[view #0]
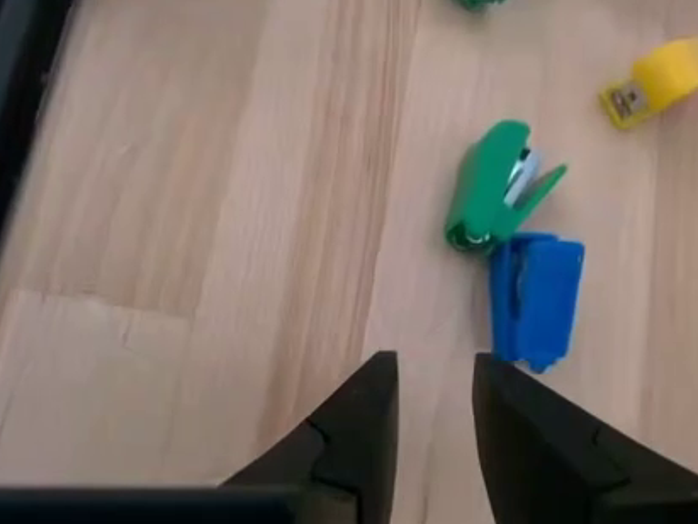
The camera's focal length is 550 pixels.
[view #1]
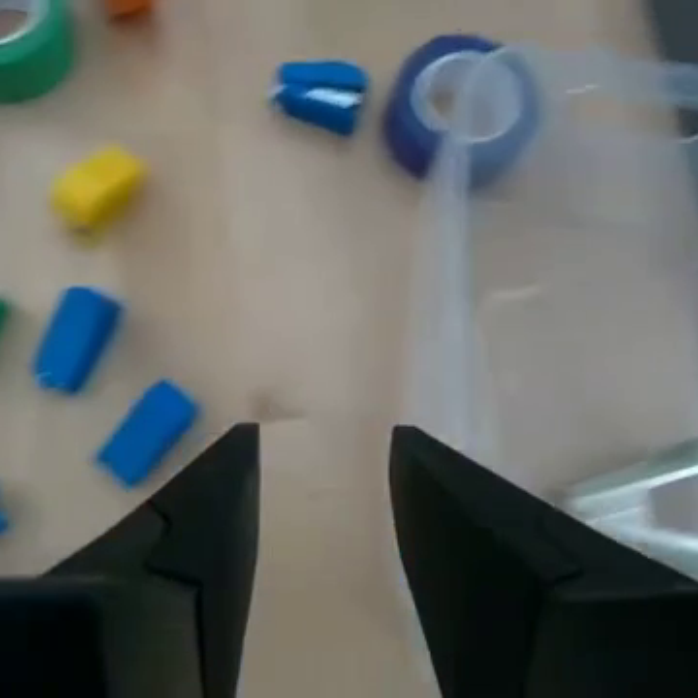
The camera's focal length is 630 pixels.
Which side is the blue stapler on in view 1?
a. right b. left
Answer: b. left
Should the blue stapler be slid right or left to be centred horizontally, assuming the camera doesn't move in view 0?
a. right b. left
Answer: b. left
